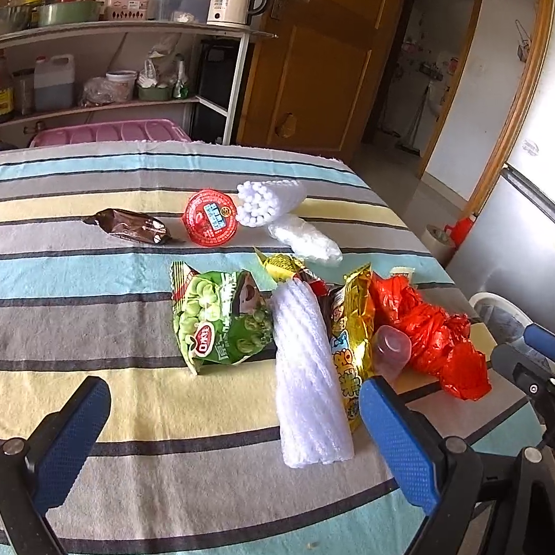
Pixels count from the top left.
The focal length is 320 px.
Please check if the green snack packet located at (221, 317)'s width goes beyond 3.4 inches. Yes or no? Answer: no
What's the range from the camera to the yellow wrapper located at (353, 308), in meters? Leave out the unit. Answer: 0.178
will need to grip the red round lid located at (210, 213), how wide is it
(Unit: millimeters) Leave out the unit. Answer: 44
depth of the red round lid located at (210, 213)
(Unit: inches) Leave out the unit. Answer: 9.8
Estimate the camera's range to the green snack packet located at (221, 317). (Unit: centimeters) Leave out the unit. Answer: 17.0
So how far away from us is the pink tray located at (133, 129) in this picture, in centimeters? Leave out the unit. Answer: 94.8
